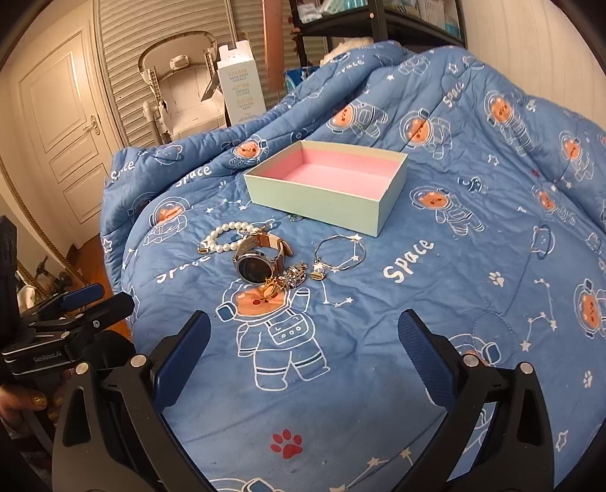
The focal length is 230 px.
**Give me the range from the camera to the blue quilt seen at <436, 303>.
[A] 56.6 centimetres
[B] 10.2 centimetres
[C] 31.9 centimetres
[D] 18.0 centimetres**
[D]

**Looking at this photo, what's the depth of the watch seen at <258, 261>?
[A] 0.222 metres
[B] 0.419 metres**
[A]

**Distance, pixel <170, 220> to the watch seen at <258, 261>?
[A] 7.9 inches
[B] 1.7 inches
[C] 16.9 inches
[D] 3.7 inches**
[A]

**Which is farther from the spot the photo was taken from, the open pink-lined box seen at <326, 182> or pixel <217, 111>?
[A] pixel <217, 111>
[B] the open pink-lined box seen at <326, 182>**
[A]

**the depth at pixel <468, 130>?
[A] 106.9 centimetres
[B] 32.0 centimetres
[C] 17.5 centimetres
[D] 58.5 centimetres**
[B]

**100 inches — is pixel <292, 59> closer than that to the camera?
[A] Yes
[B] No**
[A]

